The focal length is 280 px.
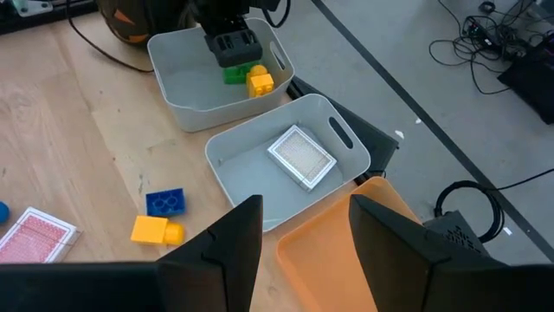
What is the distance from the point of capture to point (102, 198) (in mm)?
380

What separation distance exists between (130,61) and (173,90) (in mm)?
97

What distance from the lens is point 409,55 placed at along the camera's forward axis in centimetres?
188.1

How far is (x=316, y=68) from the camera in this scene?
168.8 centimetres

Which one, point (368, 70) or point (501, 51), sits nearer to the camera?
point (368, 70)

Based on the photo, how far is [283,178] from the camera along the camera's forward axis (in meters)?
0.430

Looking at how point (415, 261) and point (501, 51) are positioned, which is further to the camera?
point (501, 51)

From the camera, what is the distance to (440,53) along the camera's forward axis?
6.374ft

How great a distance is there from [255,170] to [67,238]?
253 millimetres

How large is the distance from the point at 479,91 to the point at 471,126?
0.331m

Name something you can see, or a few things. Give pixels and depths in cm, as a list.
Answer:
- card [300, 157]: 42.9 cm

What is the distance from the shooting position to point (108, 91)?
1.477ft

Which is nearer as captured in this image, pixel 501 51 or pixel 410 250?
pixel 410 250

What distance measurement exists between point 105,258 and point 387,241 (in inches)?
15.12

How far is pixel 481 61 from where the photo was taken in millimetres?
1972

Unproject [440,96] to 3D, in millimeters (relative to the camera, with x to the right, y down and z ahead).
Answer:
(1021, -385, 1752)

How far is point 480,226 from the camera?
1.376 metres

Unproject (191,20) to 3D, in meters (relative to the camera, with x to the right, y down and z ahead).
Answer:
(-0.147, -0.232, 0.471)
